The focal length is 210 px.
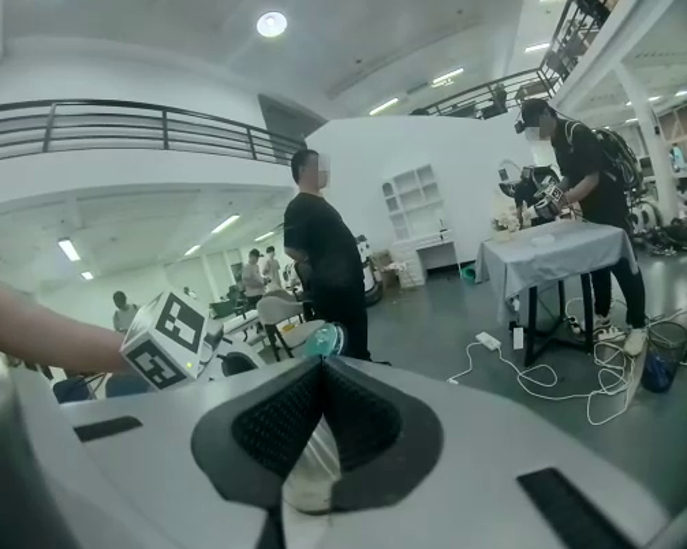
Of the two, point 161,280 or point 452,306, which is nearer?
point 452,306

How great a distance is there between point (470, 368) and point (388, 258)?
293.3 cm

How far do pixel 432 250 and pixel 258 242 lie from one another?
640.3cm

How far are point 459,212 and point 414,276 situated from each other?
4.826 ft

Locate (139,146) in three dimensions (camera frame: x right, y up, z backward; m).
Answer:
(-2.845, 1.761, -1.760)

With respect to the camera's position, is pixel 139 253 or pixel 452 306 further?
pixel 139 253

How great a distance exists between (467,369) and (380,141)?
13.294ft

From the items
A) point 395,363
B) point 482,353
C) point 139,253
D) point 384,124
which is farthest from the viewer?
point 139,253

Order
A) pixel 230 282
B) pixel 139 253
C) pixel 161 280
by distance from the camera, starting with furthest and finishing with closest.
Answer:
pixel 230 282
pixel 161 280
pixel 139 253

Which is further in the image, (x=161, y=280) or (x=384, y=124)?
(x=161, y=280)

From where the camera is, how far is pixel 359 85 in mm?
5621

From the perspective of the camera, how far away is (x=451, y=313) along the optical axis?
2.42m

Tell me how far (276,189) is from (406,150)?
265.2cm

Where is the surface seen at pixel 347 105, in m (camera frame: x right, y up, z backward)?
(0.316, 6.550, -6.579)

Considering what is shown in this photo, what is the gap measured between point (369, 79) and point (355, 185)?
16.783ft

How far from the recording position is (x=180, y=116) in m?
2.21

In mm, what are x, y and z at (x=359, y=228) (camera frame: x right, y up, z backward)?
(359, 969, -4333)

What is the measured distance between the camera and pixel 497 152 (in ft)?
10.07

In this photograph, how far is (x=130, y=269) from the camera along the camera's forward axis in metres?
4.64

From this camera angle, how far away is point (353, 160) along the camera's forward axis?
13.075ft

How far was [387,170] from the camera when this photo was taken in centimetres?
377.4

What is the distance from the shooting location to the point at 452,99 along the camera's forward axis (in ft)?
14.41

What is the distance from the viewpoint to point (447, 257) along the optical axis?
3.87 m
